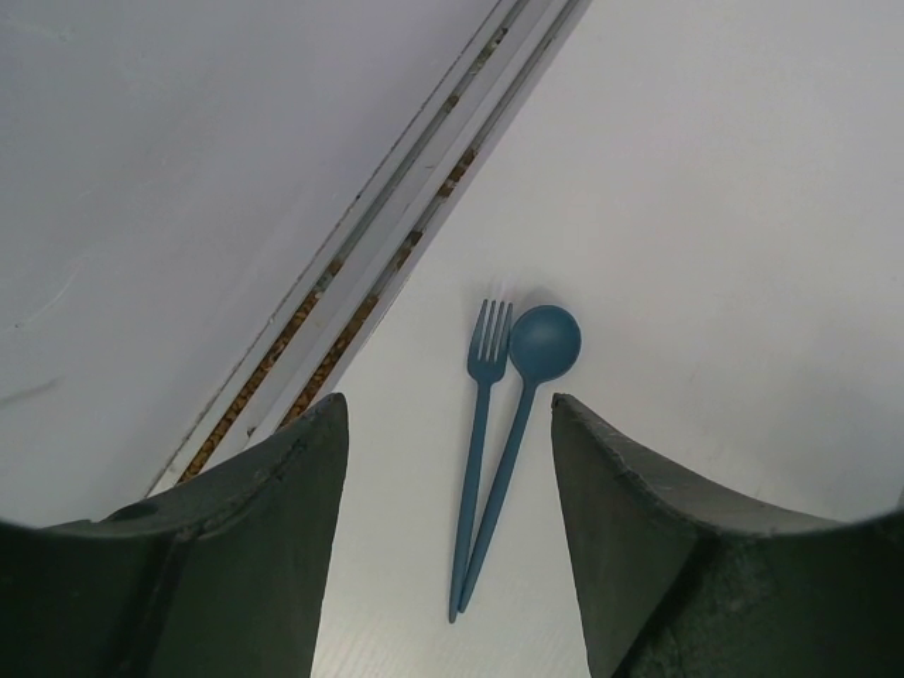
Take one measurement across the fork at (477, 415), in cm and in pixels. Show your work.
Actual size ≈ 15.6 cm
Endpoints: (452, 572), (496, 303)
Size in pixels = √((496 − 452)² + (572 − 303)²) = 273 px
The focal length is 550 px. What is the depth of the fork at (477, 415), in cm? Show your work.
Distance from the camera = focal length × actual size ÷ size in pixels = 550 × 15.6 ÷ 273 = 31.4 cm
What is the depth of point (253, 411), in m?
0.354
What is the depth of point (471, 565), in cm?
30.5
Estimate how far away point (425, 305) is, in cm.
33.3
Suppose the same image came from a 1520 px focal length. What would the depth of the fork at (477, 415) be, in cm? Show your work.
Distance from the camera = focal length × actual size ÷ size in pixels = 1520 × 15.6 ÷ 273 = 86.9 cm
